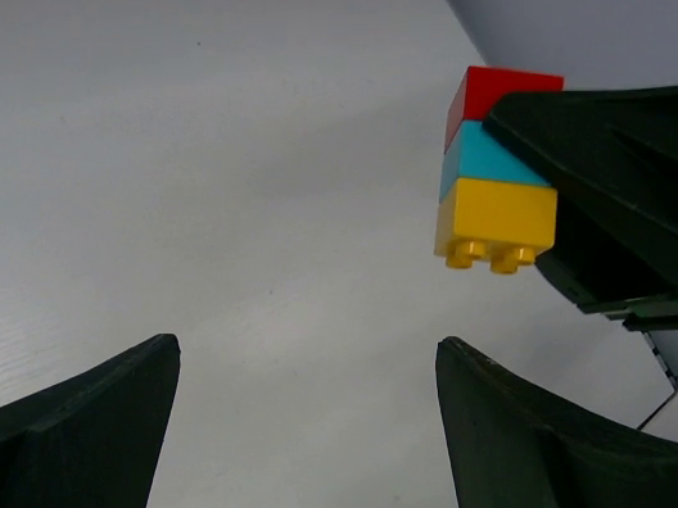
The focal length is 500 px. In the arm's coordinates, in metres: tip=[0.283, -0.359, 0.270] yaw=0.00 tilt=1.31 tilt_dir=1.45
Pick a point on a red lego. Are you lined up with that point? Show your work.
Red lego: pixel (483, 87)
Spot straight below the gripper: (172, 435)
Error right in the picture ≈ 0.043 m
Error up in the picture ≈ 0.080 m
Picture right, in the arm's axes = (cos(yaw), sin(yaw)) = (cos(0.00), sin(0.00)) = (1.000, 0.000)
Picture up, in the arm's axes = (-sin(yaw), cos(yaw)) = (0.000, 1.000)
Move = error right * picture right + error up * picture up = 0.043 * (1.000, 0.000) + 0.080 * (0.000, 1.000) = (0.043, 0.080) m
Target = tip + move = (0.283, -0.359) + (0.043, 0.080) = (0.326, -0.279) m
Distance to move = sqrt(0.043^2 + 0.080^2) = 0.091 m
Lined up (within 0.02 m)? 0.091 >= 0.02, so no
